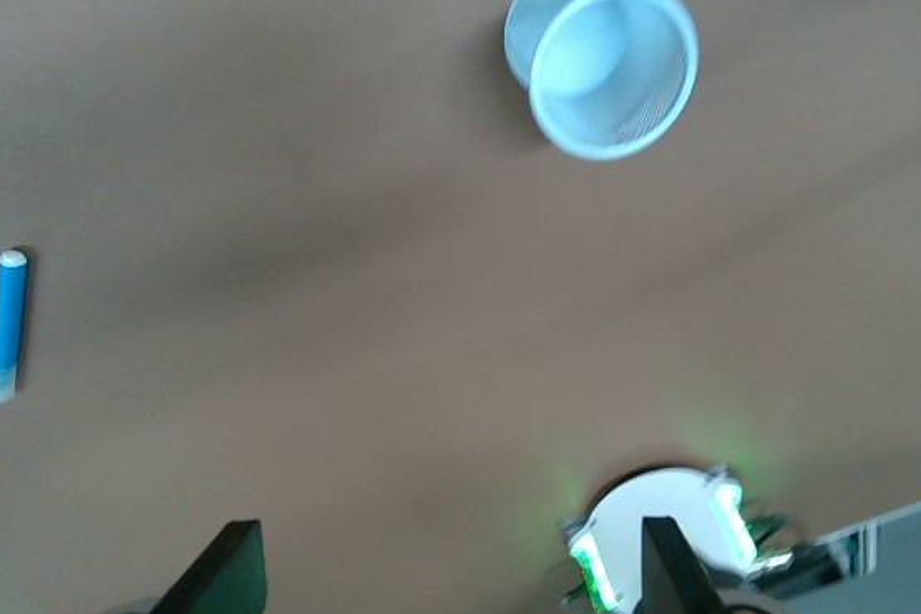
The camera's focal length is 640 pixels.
Estimate how much forward motion is left before the fingertips draw level with the blue cup located at (599,43). In cm, please. Answer: 26.9cm
Camera view: the blue cup located at (599,43) left or right of the gripper? Answer: right
Determine if the end effector, advanced 40cm along its pointing direction, would still be short of the blue marker located at (10,263). (Y/N) Answer: N
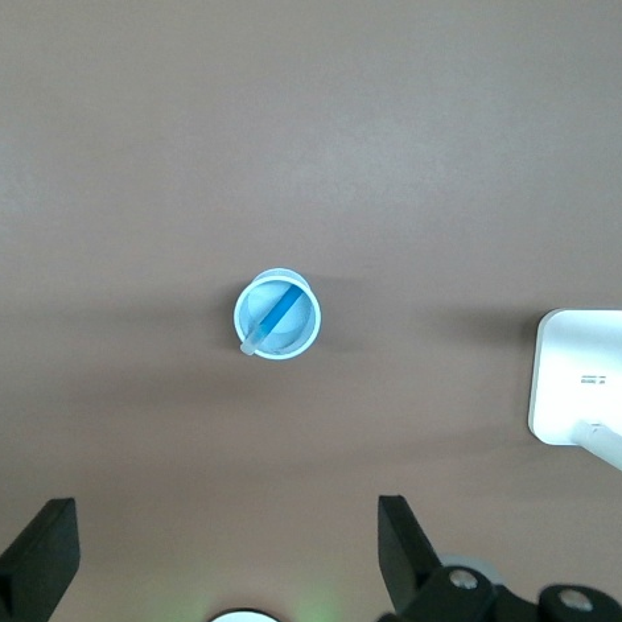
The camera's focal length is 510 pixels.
Estimate how much forward motion is left before the fingertips draw level with the blue marker located at (266,329). In cm, please. Answer: 42.5cm
Camera view: the blue marker located at (266,329) left or right of the gripper? Answer: right
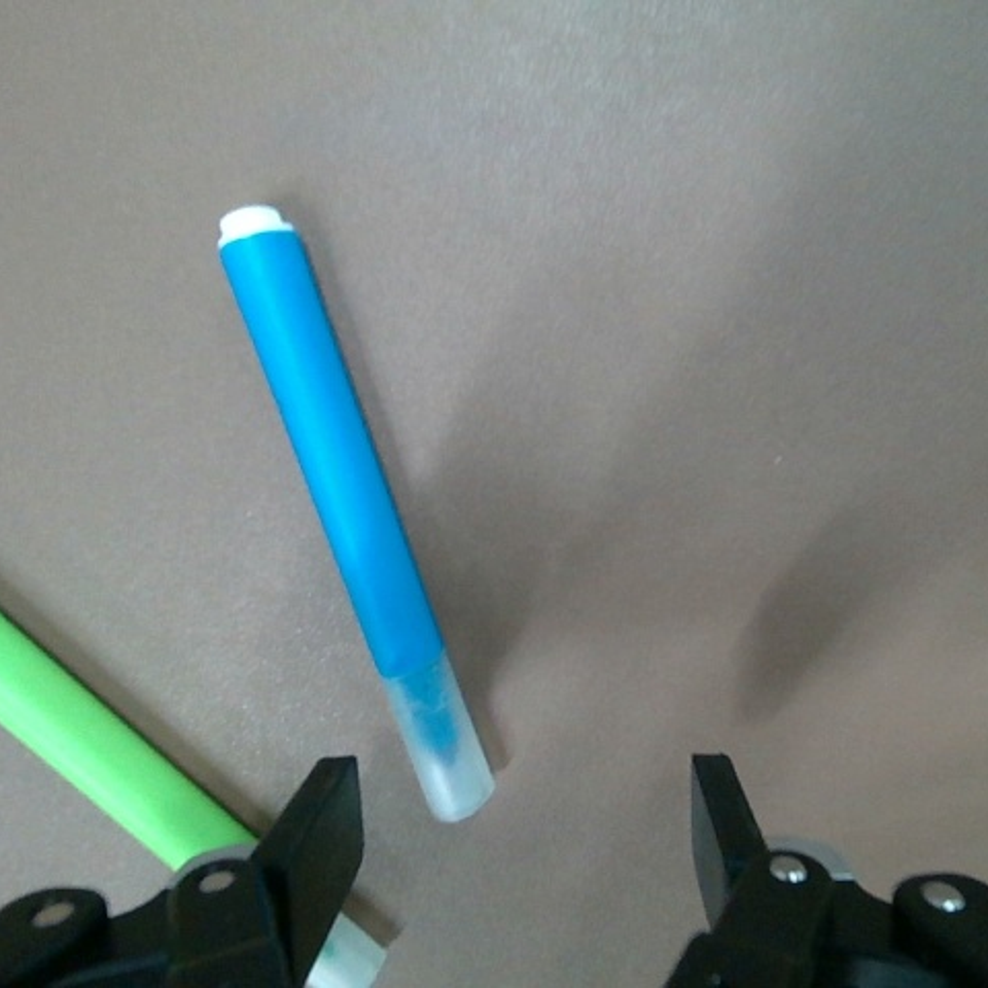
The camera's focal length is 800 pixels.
Camera view: the blue marker located at (264,256) left or right of the gripper? Answer: left
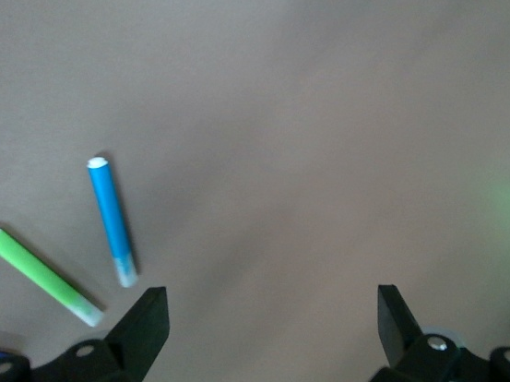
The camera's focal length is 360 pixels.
Camera view: the lime-green marker located at (12,252) left or right of the gripper? Answer: left
